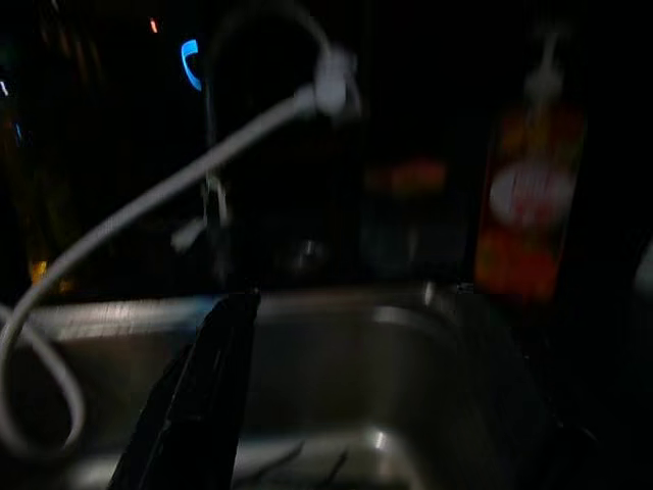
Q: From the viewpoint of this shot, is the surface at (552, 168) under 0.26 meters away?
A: No.
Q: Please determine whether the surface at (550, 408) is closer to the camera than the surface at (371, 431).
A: Yes.
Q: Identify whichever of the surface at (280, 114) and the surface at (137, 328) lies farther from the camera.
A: surface at (137, 328)
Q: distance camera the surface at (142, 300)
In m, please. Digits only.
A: 0.501
